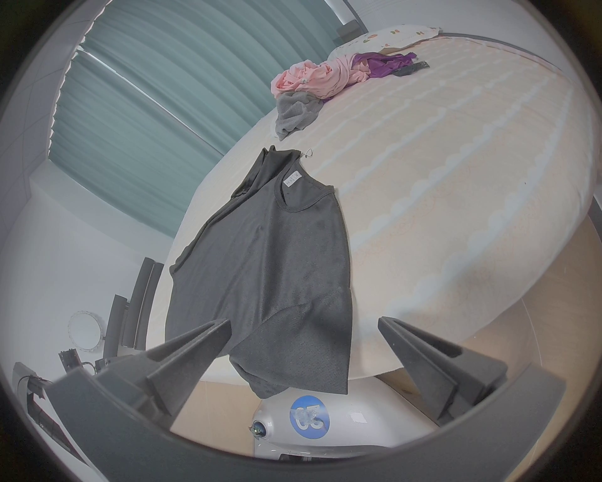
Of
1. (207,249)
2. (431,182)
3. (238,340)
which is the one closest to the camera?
(431,182)

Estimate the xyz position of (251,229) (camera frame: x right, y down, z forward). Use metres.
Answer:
(-0.090, -0.021, 0.291)

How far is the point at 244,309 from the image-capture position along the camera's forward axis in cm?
20.6

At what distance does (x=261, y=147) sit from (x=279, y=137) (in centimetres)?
13.5

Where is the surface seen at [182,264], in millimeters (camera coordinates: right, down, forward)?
(-425, 84, 501)

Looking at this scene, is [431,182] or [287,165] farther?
[287,165]

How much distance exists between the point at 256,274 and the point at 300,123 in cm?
40.5

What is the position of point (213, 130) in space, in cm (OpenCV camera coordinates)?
(-83.4, -105.9, 125.9)

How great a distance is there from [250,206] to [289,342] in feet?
0.93

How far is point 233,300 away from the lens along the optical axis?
9.16 inches

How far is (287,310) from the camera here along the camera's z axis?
160mm

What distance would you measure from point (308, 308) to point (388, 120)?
11.91 inches

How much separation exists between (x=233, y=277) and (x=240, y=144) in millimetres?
1049

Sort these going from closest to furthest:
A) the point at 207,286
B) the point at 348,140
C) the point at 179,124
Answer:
the point at 348,140
the point at 207,286
the point at 179,124

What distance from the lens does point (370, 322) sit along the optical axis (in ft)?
0.40

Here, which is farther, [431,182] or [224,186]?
[224,186]

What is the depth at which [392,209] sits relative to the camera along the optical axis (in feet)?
0.50

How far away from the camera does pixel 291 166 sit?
29.7 centimetres

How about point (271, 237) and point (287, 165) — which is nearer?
point (271, 237)

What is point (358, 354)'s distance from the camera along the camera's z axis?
4.64 inches

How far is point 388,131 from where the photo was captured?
0.657 ft

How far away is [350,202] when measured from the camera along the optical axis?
0.622 ft

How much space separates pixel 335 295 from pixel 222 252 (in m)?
0.28
